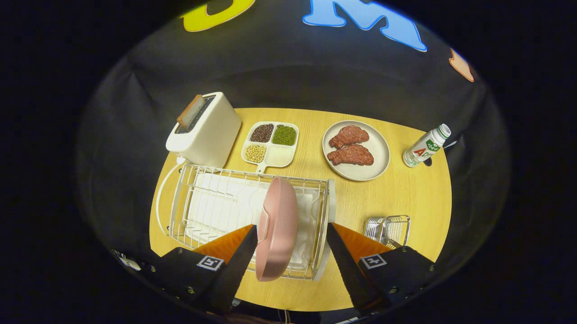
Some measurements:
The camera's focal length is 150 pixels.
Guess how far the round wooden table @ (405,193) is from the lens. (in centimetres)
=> 33.6 centimetres
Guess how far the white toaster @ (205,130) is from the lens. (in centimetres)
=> 29.4 centimetres
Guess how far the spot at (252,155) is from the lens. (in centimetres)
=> 40.6 centimetres
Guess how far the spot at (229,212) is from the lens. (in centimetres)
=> 34.0 centimetres
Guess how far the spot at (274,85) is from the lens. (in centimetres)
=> 42.2 centimetres
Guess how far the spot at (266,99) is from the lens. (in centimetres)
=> 48.8 centimetres
